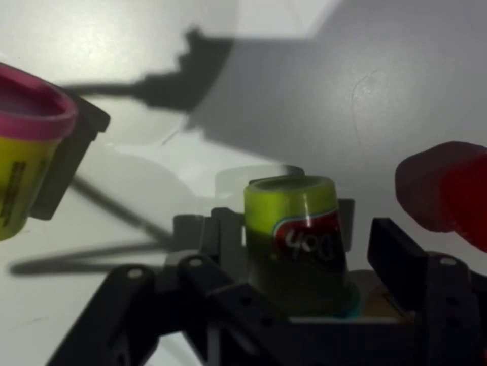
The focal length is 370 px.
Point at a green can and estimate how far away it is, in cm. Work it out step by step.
Position in the image: (300, 249)
Endpoints: (245, 255), (342, 242)
Size in the image = √((342 - 245)² + (255 - 242)²) = 98 px
Real size ≈ 3.9 cm
Distance from the camera = focal length × real size / size in the image = 370 × 3.9 / 98 = 14.7 cm
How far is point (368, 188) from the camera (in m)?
0.179
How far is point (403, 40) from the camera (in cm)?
16.1
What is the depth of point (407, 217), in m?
0.185
